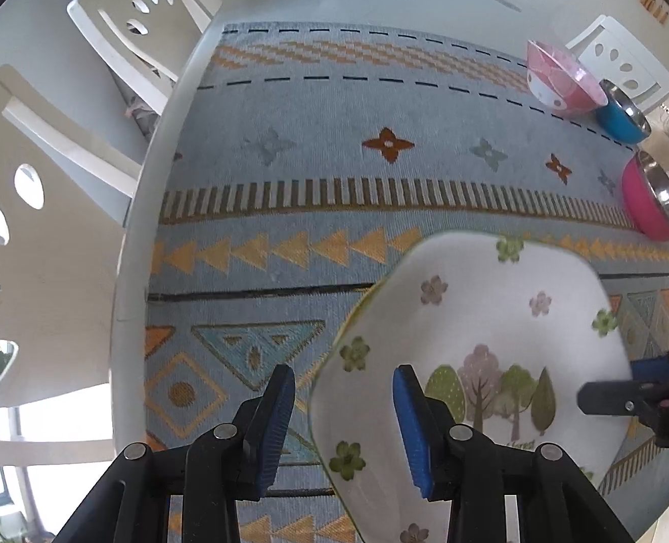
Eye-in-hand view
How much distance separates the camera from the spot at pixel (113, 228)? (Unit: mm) 301mm.
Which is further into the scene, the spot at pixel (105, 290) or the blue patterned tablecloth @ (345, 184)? The spot at pixel (105, 290).
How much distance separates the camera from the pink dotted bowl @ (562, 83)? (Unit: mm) 241mm.
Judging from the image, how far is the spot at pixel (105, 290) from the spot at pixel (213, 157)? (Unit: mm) 198mm.
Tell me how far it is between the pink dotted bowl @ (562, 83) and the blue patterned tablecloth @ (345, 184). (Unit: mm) 306mm.
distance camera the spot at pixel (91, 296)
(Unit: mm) 259mm.
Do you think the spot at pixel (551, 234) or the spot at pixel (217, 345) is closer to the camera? The spot at pixel (217, 345).
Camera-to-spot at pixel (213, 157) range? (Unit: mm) 228mm.
